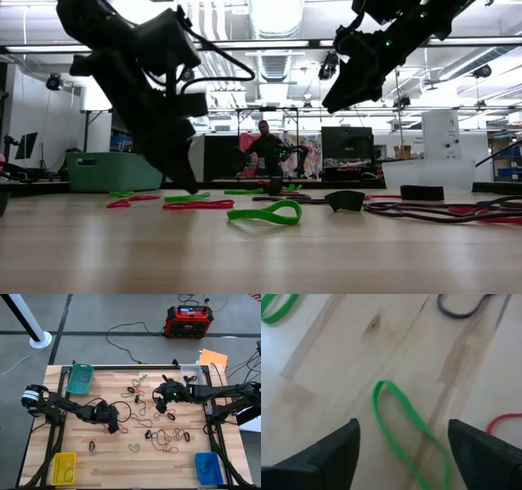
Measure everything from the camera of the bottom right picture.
In this image, the depth of the spot at (421, 418) is roughly 0.12 metres.
When the spot at (336, 478) and the spot at (340, 343) are compared by camera distance, the farther is the spot at (340, 343).
The estimated distance from the spot at (370, 462) to the spot at (441, 474) is 0.04 metres.
Looking at the spot at (370, 462) and the spot at (488, 479), the camera sits closer to the spot at (488, 479).
The spot at (360, 467) sits 0.12 metres from the camera.
Looking through the camera, the spot at (441, 474) is about 0.11 metres away.
